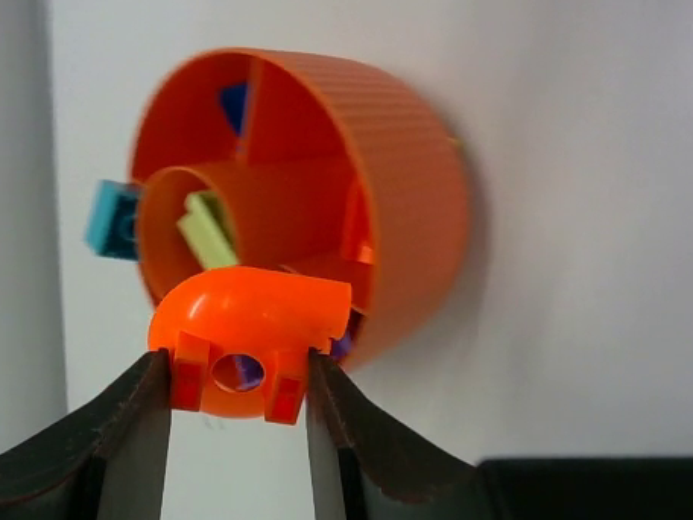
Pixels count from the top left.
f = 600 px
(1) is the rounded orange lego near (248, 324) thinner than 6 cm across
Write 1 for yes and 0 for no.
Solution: 1
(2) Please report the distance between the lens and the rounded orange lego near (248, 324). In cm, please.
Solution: Roughly 14.0 cm from the viewpoint.
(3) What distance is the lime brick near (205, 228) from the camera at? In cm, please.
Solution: That's 23.4 cm.
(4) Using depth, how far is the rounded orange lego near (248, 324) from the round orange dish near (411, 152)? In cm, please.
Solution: Roughly 13.2 cm.
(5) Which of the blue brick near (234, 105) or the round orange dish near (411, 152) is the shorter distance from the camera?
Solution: It's the round orange dish.
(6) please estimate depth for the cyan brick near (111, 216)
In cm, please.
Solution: It's roughly 27.4 cm from the lens.
